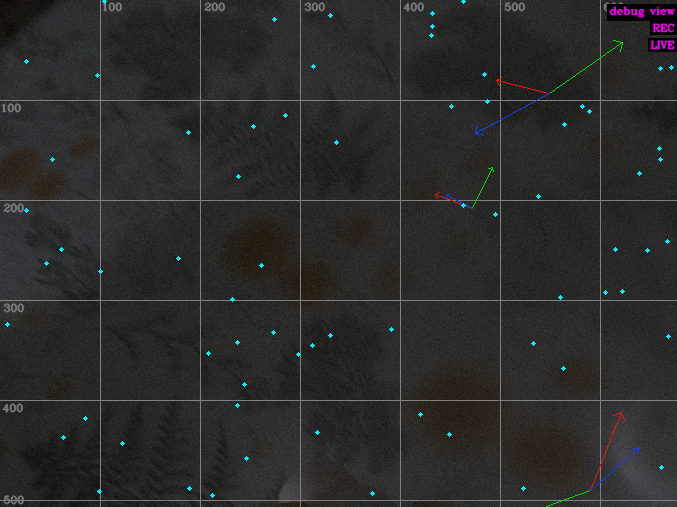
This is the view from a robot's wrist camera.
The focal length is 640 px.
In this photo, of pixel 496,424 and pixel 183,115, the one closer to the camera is pixel 496,424.
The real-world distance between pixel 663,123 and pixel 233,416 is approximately 27 cm.
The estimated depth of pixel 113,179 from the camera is 43 cm.
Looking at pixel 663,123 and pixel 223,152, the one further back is pixel 223,152.
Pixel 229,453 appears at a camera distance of 30 cm.
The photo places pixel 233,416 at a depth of 31 cm.
